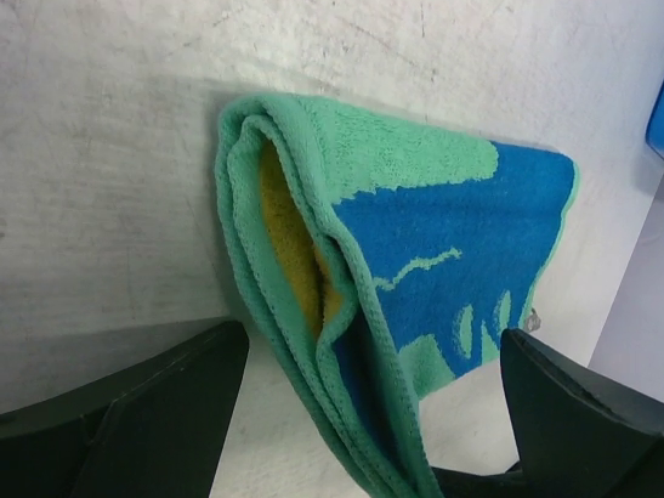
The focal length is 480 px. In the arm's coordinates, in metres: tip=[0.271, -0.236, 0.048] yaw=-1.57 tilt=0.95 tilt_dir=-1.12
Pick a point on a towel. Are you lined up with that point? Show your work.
Towel: at (392, 242)
Spot straight below the gripper: (294, 297)
Offset right in the image ~ 0.035 m
Offset up in the image ~ 0.013 m
Image right, in the arm's axes = (cos(yaw), sin(yaw)) = (cos(-1.57), sin(-1.57)) = (0.001, -1.000)
Image up, in the arm's axes = (-sin(yaw), cos(yaw)) = (1.000, 0.001)
Move = offset right * image right + offset up * image up = 0.035 * (0.001, -1.000) + 0.013 * (1.000, 0.001) = (0.013, -0.035) m
Target = tip + move = (0.271, -0.236) + (0.013, -0.035) = (0.284, -0.271) m
Distance to move = sqrt(0.013**2 + (-0.035)**2) = 0.037 m
Lined up (within 0.02 m)? 0.037 >= 0.02, so no
